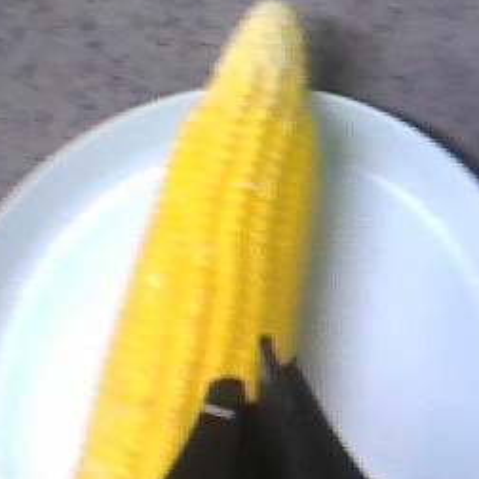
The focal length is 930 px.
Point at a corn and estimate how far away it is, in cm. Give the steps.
Pixel: (219, 270)
Edge pixels: (127, 294), (294, 344)
Size in pixels = √((294 − 127)² + (344 − 294)²) = 174 px
Actual size ≈ 4.5 cm
Depth = focal length × actual size ÷ size in pixels = 930 × 4.5 ÷ 174 = 24.1 cm
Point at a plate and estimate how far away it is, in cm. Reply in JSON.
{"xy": [430, 356], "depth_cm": 25.3}
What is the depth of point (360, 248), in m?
0.266
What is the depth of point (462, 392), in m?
0.247
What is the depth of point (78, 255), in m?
0.293
